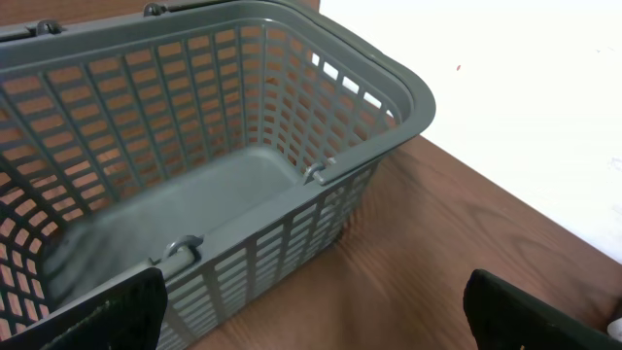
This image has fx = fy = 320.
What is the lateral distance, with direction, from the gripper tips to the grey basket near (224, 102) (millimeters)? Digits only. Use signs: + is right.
-132
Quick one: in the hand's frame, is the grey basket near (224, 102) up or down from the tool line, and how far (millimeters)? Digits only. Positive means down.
35
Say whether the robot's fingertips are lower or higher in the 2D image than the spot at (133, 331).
higher
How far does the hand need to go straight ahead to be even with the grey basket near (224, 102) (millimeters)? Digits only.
393
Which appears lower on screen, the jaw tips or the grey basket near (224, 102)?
the jaw tips
